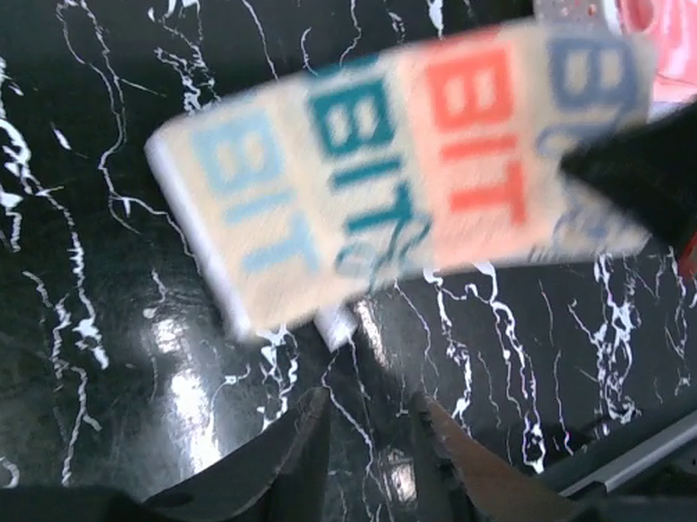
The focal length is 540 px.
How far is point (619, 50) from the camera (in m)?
0.254
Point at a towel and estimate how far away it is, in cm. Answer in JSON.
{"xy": [326, 183], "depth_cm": 28.6}
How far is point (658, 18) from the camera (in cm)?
42.3
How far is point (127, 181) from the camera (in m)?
0.283
